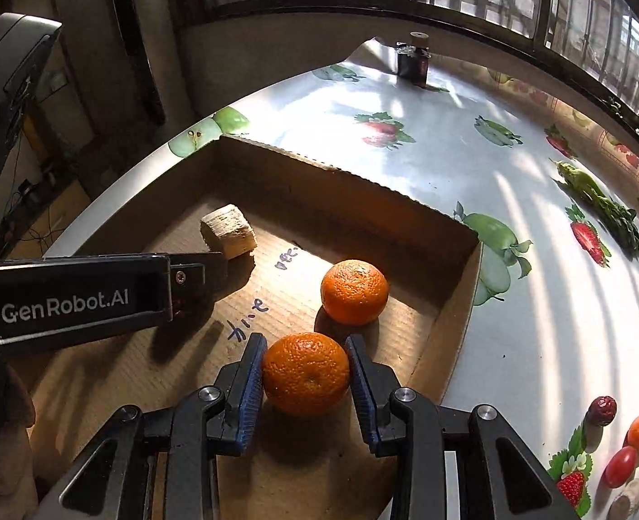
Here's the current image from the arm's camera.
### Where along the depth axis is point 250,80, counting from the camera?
approx. 1.297 m

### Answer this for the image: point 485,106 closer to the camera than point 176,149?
no

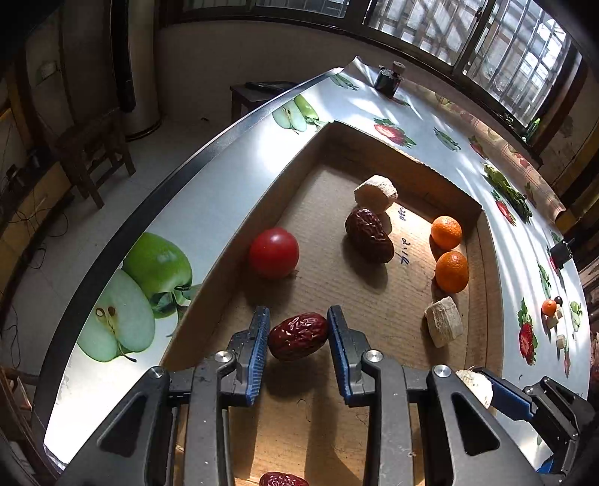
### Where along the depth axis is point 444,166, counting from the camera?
approx. 0.298 m

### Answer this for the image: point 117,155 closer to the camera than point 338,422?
no

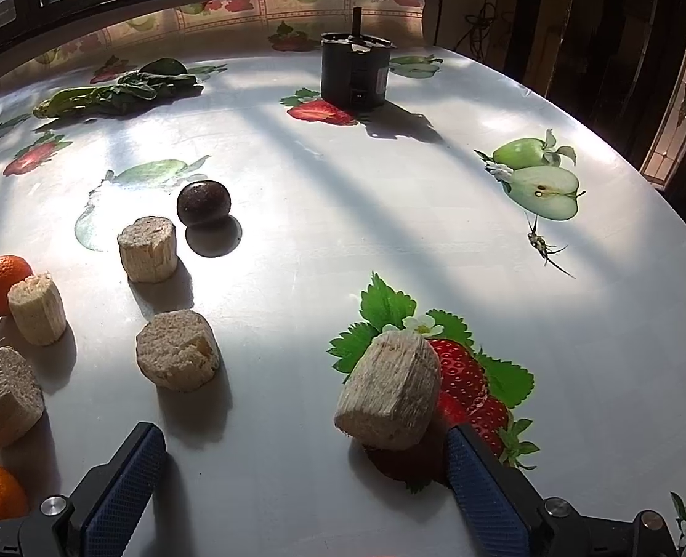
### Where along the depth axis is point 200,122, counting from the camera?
approx. 0.268 m

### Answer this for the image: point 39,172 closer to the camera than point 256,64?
yes

